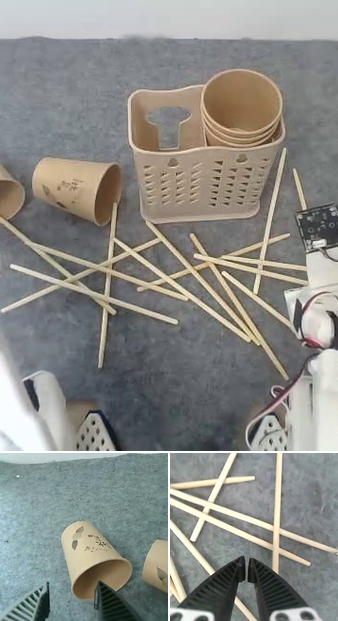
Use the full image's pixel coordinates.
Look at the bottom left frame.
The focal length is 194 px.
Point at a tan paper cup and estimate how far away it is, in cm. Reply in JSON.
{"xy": [93, 557], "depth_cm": 20.3}
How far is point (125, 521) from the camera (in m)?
0.300
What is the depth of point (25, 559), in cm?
31.3
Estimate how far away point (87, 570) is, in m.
0.270
